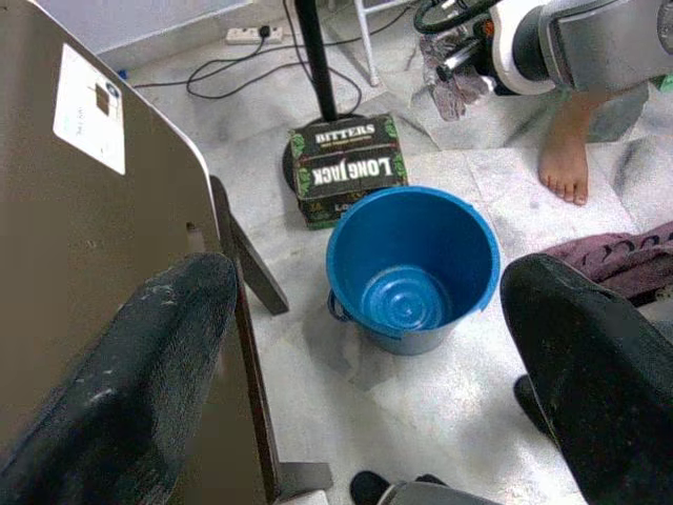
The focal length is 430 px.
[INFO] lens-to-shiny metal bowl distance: Not in frame
